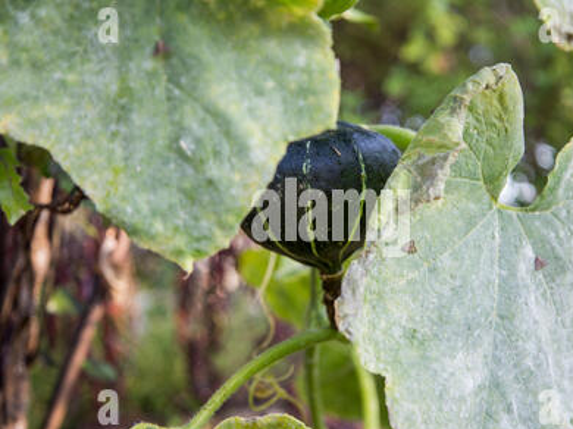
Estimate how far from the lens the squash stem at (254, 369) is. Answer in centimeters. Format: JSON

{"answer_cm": 83.2}

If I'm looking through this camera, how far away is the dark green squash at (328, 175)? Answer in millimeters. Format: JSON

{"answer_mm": 797}

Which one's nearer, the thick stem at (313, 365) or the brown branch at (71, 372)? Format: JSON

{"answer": "thick stem"}

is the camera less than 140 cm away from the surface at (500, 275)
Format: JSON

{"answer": true}

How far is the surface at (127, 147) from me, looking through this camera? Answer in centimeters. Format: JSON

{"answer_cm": 64.7}

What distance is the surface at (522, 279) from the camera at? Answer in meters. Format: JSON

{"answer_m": 0.749}

